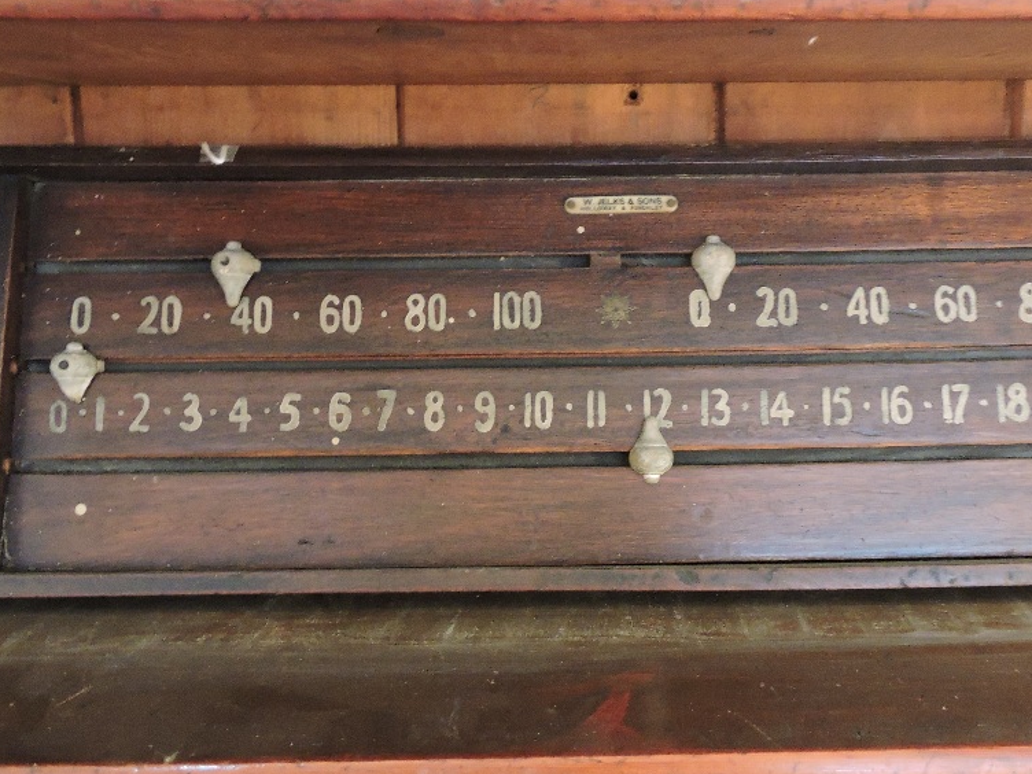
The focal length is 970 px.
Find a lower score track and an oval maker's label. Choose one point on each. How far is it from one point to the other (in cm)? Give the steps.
Lower score track: at (592, 405), depth: about 46.5 cm
Oval maker's label: at (620, 205), depth: about 47.7 cm
Gap in the image plane: about 9.9 cm
Depth gap = 47.7 - 46.5 = 1.2 cm
Distance = sqrt(gap in the image plane^2 + depth gap^2) = sqrt(9.9^2 + 1.2^2) = 10.0 cm
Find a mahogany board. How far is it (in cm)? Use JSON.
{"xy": [581, 342], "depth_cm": 46.9}
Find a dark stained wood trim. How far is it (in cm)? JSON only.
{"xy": [560, 157], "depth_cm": 46.9}
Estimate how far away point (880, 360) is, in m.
0.469
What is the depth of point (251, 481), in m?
0.460
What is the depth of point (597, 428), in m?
0.464
